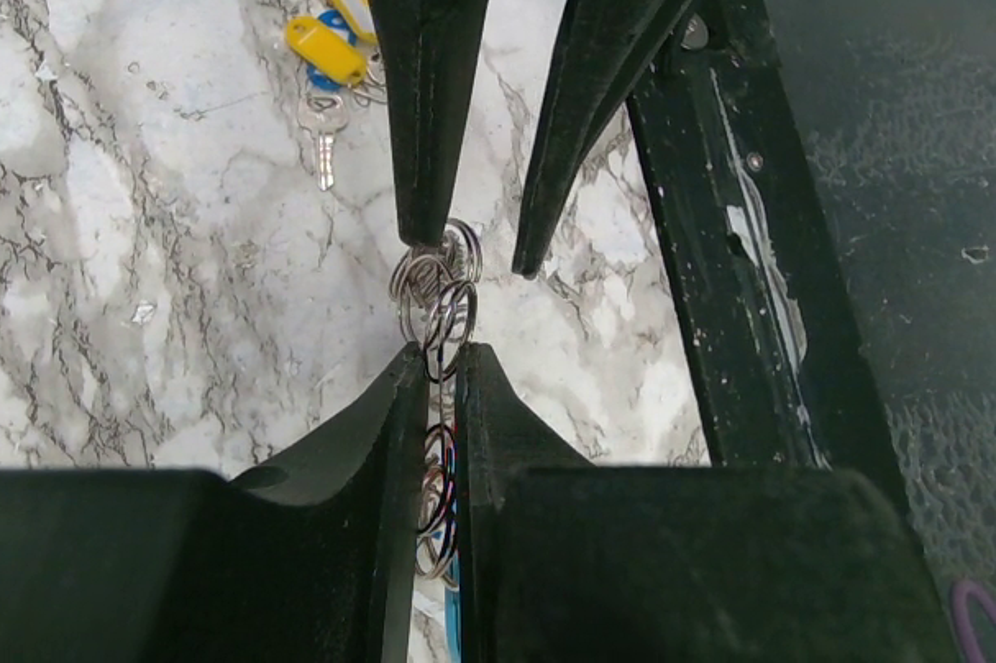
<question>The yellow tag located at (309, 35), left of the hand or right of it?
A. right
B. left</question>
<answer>B</answer>
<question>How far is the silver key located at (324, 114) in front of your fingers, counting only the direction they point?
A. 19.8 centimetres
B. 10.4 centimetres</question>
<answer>A</answer>
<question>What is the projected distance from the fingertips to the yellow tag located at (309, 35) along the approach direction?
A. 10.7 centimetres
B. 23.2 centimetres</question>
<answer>B</answer>
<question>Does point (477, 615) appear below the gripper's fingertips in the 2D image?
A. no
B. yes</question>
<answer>B</answer>
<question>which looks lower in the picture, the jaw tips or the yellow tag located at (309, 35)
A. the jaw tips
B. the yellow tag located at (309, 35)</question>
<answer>A</answer>
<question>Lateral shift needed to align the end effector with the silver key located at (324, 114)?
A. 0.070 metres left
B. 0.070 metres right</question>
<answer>A</answer>
